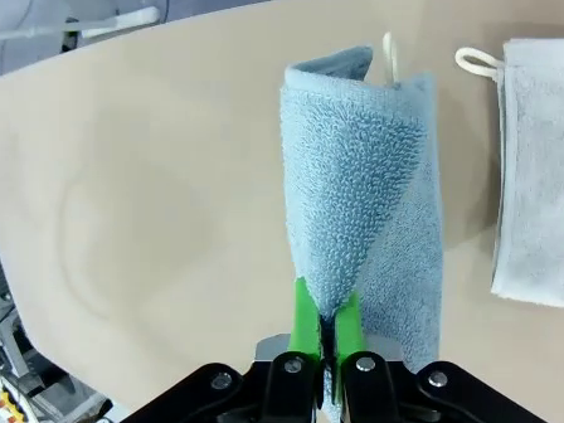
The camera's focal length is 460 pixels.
is point [16, 47] more distant from the lens than point [254, 341]
(yes/no)
Yes.
Is point [456, 195] less than 0.1 meters away from where the picture was taken? (yes/no)
No.
Estimate depth: point [233, 276]. I need it in meters.
0.470 meters.
In three-dimensional space, how far apart are point [45, 137] and point [254, 341], in meters?
0.419 meters.
Estimate the camera's range to point [45, 137]. I need it in meters.
0.604 meters.
camera to point [117, 291] distance pls
I need it in meters.
0.613 meters.
Could you check if point [30, 83] is closer to the camera than 1 meter? (yes/no)
Yes.
